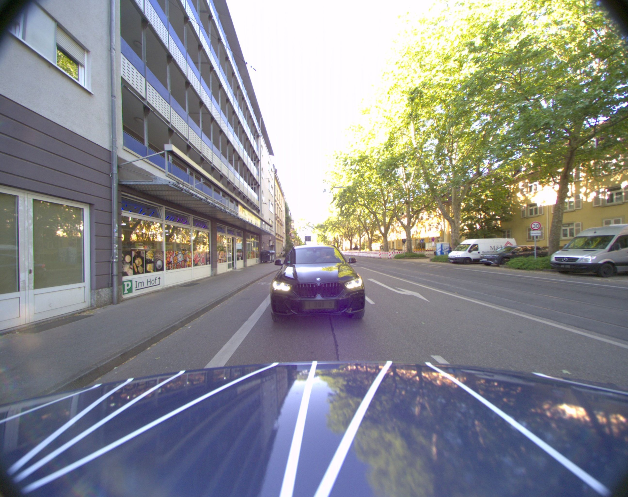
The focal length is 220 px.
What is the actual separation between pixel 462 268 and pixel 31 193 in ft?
71.9

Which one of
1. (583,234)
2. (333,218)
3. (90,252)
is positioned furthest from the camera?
(333,218)

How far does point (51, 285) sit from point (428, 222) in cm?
5472

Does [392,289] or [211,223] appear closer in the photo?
[392,289]

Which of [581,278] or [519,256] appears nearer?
[581,278]

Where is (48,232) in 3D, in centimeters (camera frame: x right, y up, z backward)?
(-535, 38, -443)

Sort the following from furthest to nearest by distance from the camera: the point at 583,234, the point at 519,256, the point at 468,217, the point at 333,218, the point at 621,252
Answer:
the point at 333,218, the point at 468,217, the point at 519,256, the point at 583,234, the point at 621,252

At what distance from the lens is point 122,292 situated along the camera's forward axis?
612 cm

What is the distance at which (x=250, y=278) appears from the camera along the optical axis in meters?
12.5

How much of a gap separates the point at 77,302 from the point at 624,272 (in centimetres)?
2135

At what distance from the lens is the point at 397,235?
6635 centimetres

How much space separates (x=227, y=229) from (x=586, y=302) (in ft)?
53.6

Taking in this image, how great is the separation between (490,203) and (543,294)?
26.7m

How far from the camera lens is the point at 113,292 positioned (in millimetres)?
5557

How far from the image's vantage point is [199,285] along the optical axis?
9.82 m

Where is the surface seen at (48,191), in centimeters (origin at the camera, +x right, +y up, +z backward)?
(-520, 116, -429)

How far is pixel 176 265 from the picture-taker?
8695 millimetres

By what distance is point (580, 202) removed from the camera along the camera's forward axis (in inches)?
881

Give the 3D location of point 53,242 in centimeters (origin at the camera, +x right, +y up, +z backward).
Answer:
(-536, 18, -451)

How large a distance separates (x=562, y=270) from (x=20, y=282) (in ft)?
65.7

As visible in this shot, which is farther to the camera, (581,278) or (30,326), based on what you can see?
(581,278)

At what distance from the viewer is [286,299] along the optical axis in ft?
13.4

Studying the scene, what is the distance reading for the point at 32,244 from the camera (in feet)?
13.7
